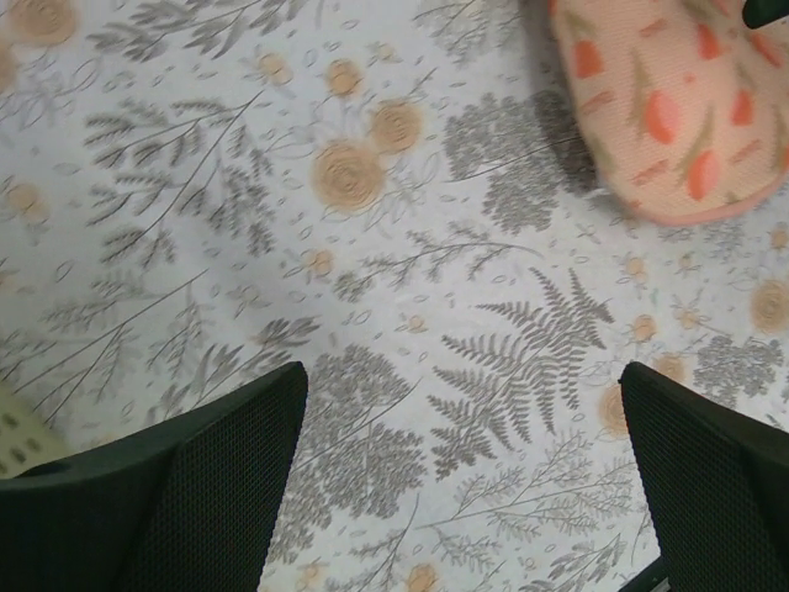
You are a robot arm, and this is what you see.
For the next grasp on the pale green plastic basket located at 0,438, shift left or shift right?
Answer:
Left!
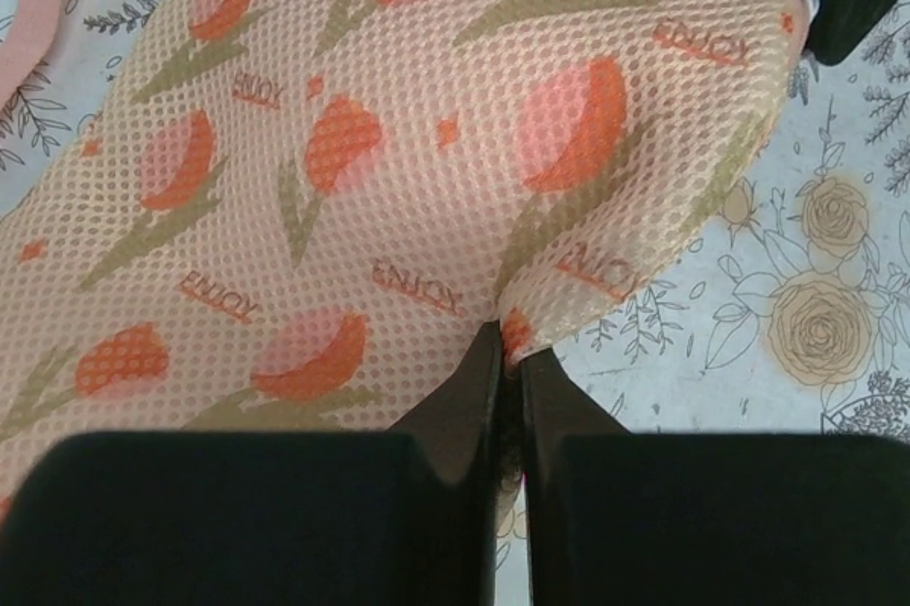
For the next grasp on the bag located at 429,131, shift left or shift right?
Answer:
Left!
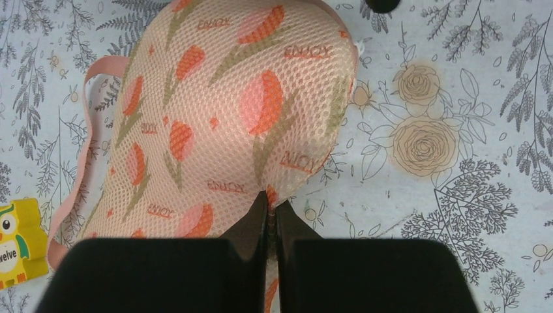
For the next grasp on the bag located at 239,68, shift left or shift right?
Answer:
Left!
